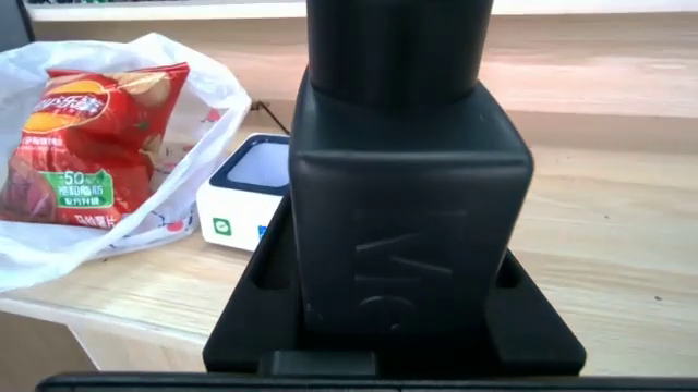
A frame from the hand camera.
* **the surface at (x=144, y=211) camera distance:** 12.0 inches.
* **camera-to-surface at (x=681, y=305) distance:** 9.8 inches.
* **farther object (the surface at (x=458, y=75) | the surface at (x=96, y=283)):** The surface at (x=96, y=283).
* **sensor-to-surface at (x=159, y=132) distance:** 15.9 inches.
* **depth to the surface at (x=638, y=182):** 14.8 inches.
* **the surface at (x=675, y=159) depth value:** 16.0 inches.
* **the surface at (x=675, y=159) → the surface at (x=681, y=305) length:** 9.6 inches.
